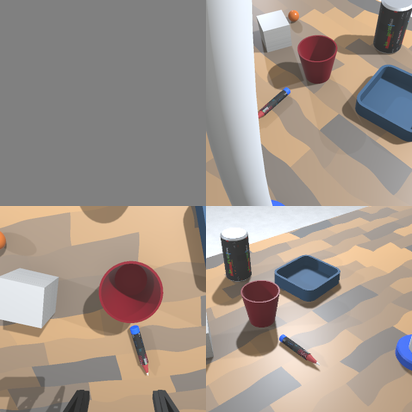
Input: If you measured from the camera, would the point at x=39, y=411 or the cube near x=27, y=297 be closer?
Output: The cube near x=27, y=297.
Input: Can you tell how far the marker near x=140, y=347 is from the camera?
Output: Roughly 36.5cm.
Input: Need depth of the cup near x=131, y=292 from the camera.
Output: Roughly 34.3cm.
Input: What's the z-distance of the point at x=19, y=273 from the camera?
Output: Roughly 33.0cm.
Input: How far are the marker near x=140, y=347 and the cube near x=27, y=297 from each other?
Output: Roughly 19.7cm.
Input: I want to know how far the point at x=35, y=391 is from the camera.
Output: Roughly 45.1cm.
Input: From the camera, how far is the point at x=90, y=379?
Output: Roughly 42.3cm.
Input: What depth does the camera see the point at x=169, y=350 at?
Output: Roughly 37.8cm.
